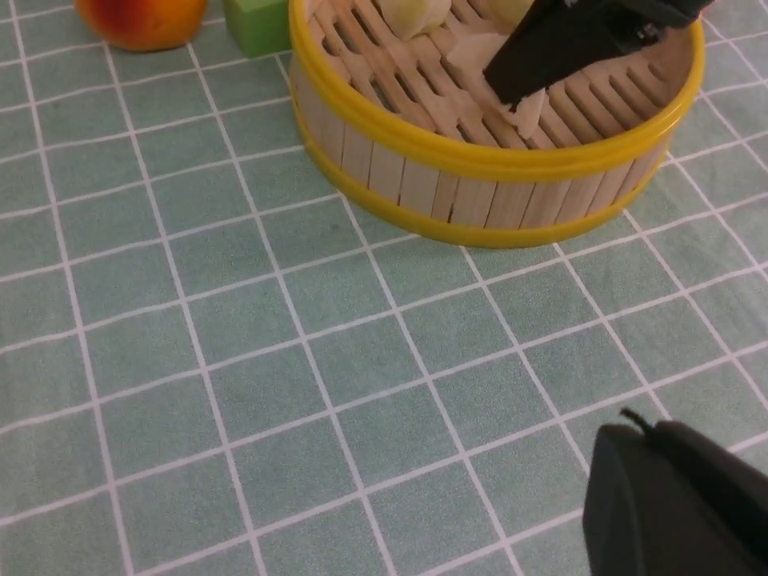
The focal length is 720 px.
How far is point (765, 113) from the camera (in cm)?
45.5
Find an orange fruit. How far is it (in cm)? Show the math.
Pixel: (142, 25)
Endpoints: (88, 26), (198, 26)
Apparent size = 198 - 88 = 110 px
Actual size: about 6.3 cm
Depth = focal length * actual size / apparent size = 720 * 6.3 / 110 = 41.2 cm
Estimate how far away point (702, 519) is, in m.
0.090
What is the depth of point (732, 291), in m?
0.376
